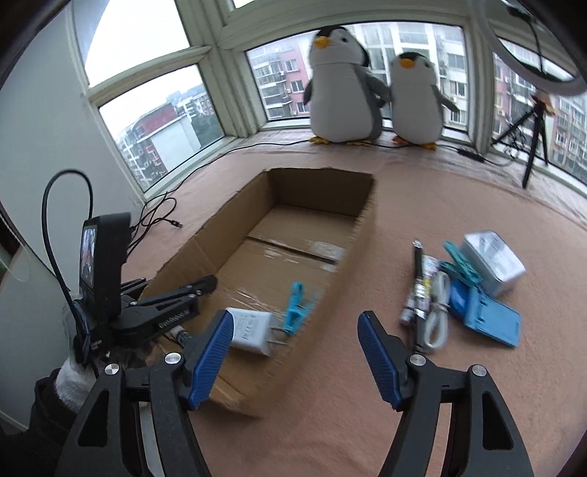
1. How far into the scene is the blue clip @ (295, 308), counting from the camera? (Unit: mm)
201
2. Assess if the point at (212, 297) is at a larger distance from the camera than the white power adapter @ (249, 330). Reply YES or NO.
YES
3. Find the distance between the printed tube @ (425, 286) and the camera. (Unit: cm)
18
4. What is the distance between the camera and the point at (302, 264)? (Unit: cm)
25
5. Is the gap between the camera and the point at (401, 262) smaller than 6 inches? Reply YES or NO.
NO
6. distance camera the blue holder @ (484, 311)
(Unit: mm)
146
